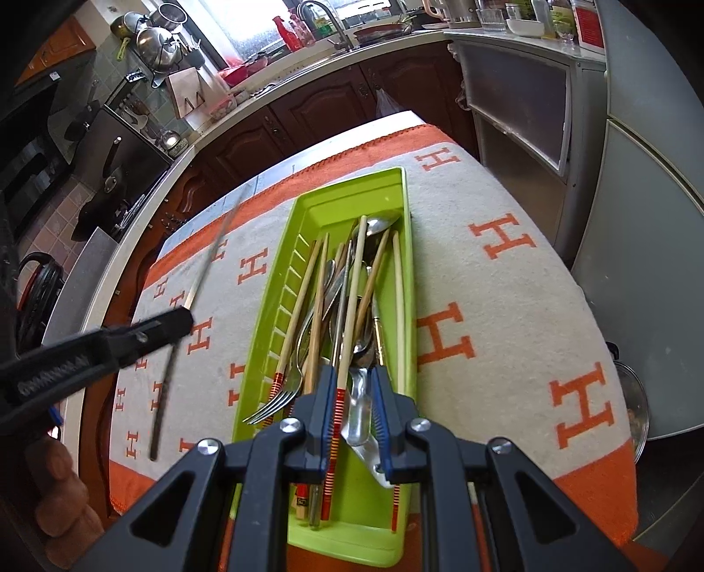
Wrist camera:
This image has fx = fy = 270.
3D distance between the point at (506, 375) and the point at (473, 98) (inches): 40.7
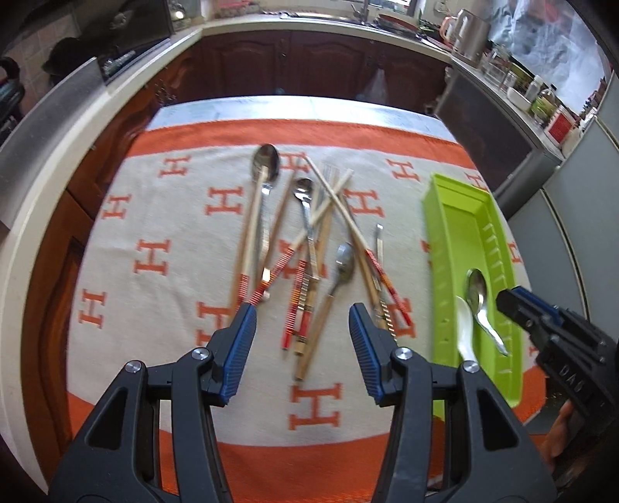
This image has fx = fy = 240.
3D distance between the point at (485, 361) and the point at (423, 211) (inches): 8.7
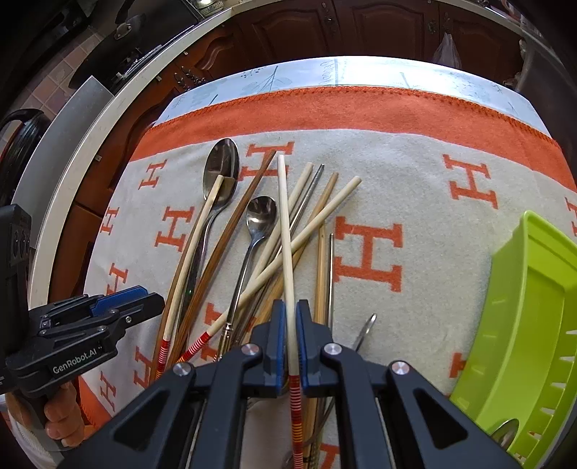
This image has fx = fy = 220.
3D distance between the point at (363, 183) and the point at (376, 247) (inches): 1.9
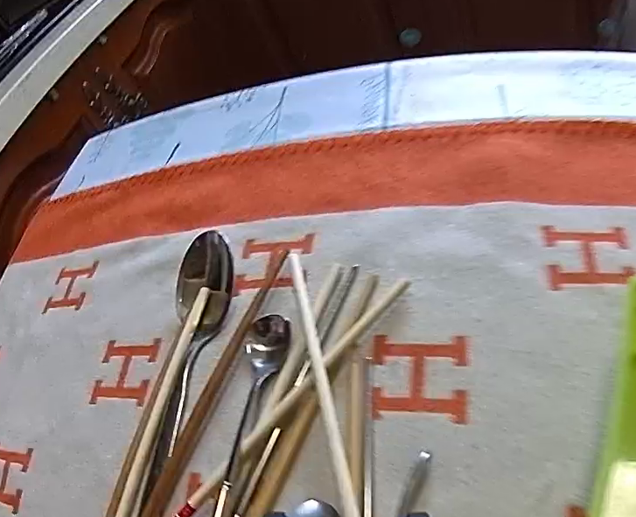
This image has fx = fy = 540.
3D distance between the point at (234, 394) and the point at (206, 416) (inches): 0.7
